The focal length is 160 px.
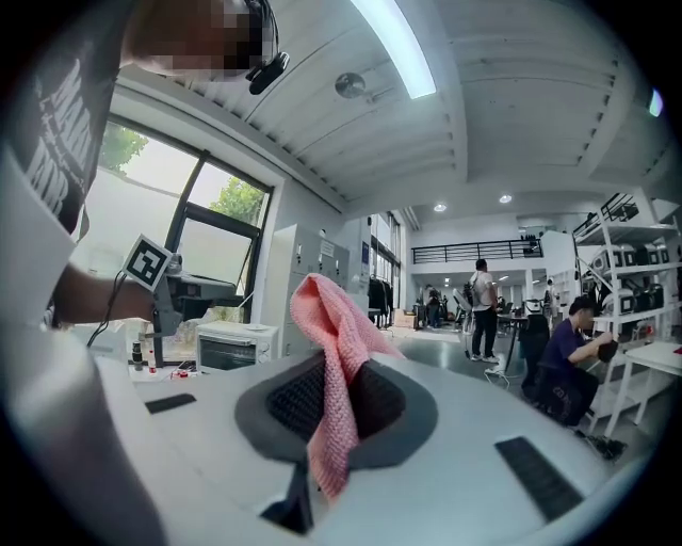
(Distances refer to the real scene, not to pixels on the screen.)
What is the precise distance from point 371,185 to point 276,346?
7.608 feet

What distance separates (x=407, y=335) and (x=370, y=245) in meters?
2.594

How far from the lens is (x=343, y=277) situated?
6.379 feet

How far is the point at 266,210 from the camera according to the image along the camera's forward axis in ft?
5.937

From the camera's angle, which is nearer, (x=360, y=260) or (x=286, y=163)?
(x=286, y=163)

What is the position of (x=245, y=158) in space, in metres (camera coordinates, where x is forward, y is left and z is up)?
(1.369, 1.033, 1.204)

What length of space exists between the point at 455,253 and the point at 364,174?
506.9 centimetres

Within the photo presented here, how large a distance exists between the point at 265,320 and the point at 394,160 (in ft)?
7.511

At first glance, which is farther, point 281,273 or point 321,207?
point 321,207

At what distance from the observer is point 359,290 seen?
10.166 feet

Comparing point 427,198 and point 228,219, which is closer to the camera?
point 228,219

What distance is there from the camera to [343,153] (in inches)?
64.70

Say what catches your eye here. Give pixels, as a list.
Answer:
- cloth [331, 325]

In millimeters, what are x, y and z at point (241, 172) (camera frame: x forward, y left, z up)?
(1552, 1192, 1166)

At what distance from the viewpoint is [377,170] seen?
1878mm

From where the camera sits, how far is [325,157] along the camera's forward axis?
172.4 cm

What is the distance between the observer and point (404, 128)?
4.040 feet

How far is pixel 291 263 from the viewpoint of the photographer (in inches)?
52.63
